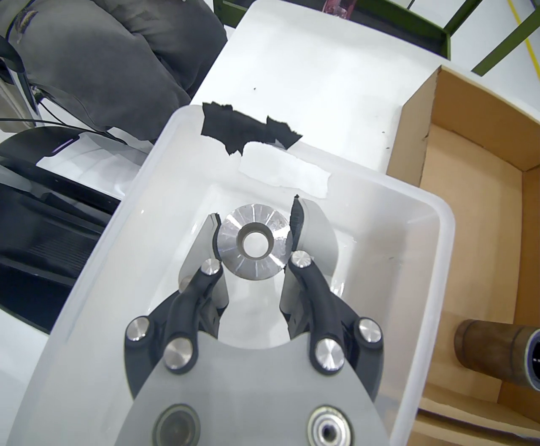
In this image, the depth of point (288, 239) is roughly 11.2 centimeters.
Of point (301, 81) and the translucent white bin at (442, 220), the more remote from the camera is point (301, 81).
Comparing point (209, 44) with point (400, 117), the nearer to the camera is point (400, 117).
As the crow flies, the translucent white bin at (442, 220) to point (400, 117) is 20.7 centimeters.
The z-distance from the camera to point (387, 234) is 17.1 centimeters.
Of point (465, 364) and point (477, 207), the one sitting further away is point (477, 207).
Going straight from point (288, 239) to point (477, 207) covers 28.3 centimeters.
